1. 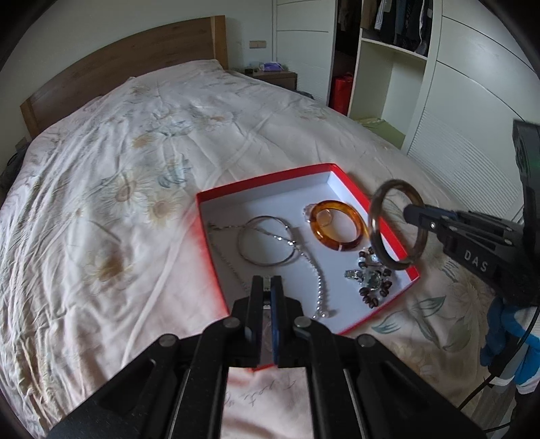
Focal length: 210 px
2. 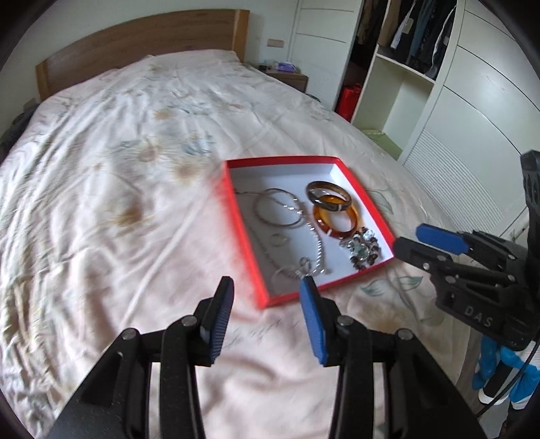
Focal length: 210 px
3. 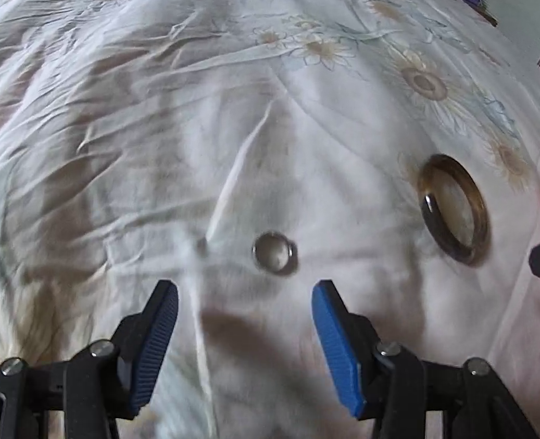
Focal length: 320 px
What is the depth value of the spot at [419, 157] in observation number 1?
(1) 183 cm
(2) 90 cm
2

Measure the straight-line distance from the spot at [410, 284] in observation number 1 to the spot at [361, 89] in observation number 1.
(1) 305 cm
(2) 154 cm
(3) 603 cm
2

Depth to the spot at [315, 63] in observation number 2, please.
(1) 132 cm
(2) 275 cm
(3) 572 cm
1

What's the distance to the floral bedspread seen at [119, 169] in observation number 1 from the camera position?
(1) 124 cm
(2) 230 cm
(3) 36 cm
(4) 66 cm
3

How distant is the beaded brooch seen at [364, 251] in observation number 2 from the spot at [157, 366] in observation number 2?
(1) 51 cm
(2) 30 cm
2

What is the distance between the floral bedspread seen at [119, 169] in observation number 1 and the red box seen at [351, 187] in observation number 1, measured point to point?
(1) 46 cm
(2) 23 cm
1

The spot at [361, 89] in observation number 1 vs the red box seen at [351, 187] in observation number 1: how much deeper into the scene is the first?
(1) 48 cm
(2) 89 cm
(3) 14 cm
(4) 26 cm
2

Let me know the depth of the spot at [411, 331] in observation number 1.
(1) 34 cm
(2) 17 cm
2

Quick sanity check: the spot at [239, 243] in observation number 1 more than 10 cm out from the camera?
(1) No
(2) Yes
2

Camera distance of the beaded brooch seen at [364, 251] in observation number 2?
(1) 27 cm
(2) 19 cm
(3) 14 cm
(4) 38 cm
1

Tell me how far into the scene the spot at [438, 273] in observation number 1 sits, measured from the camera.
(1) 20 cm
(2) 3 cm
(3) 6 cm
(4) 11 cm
1

